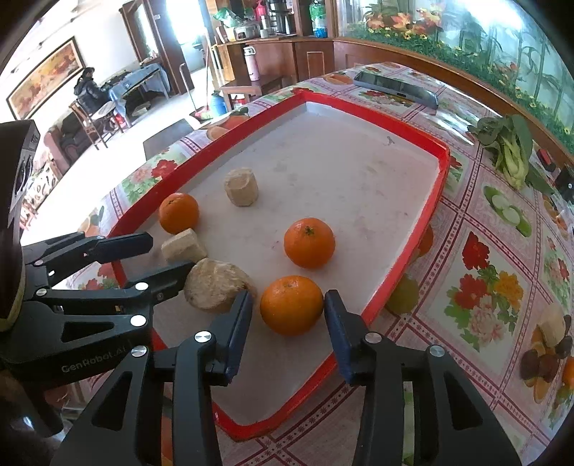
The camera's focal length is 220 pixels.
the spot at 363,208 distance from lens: 17.3 cm
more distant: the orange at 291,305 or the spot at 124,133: the spot at 124,133
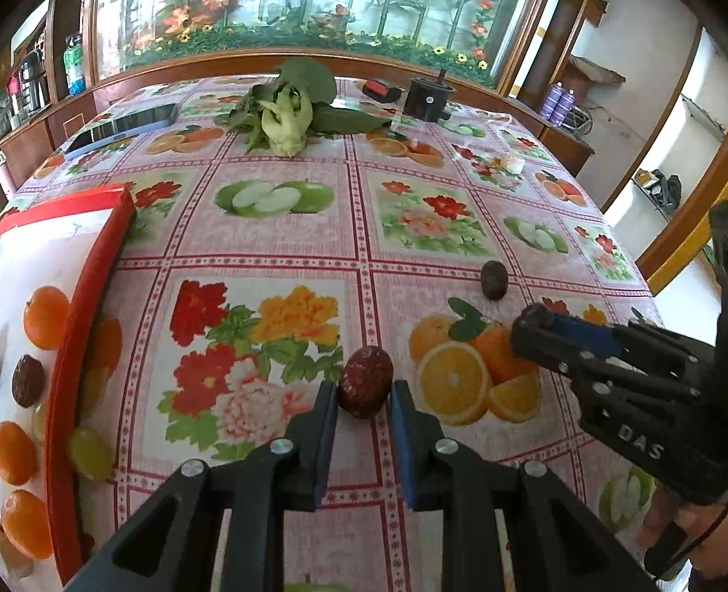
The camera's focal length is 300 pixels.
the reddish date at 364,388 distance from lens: 11.0 cm
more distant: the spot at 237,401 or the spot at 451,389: the spot at 451,389
